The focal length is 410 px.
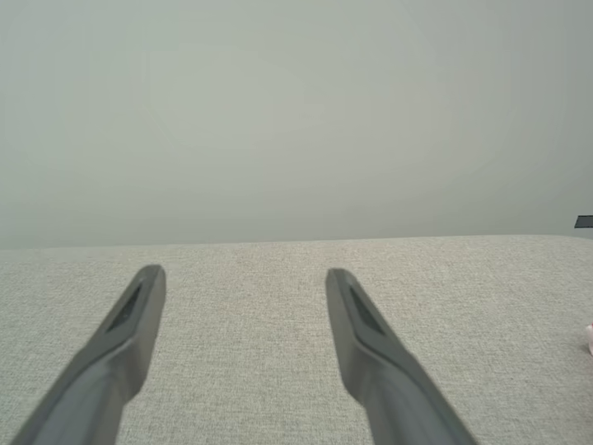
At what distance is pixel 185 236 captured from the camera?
69.4 cm

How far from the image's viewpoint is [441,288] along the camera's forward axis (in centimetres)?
36.1

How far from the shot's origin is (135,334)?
3.13 inches

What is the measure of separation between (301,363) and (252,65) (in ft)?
1.40

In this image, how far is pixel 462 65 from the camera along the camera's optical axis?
0.55 metres

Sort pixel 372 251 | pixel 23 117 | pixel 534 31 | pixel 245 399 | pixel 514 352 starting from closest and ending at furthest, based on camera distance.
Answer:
1. pixel 245 399
2. pixel 514 352
3. pixel 372 251
4. pixel 534 31
5. pixel 23 117

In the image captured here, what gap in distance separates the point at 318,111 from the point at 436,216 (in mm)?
238

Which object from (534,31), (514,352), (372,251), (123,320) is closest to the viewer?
(123,320)

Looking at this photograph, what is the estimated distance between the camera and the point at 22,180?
0.66 m

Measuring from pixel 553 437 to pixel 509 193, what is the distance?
1.483ft

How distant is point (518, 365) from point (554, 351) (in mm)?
33

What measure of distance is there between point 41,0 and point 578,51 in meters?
0.70

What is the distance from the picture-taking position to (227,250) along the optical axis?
0.43 m

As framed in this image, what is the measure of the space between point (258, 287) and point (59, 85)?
18.97 inches

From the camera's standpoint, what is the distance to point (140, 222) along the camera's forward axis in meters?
0.69

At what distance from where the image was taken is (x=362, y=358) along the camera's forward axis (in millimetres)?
82

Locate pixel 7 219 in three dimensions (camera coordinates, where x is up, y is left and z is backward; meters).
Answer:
(0.007, 0.555, -0.703)

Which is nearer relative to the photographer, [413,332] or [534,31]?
[413,332]

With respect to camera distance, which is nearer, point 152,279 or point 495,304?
point 152,279

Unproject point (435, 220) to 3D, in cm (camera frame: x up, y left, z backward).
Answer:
(0.2, -20.5, -65.2)

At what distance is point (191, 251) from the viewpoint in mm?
428

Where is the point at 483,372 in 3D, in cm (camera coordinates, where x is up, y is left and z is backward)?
(-9.6, -11.8, -27.4)

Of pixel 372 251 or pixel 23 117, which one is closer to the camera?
pixel 372 251
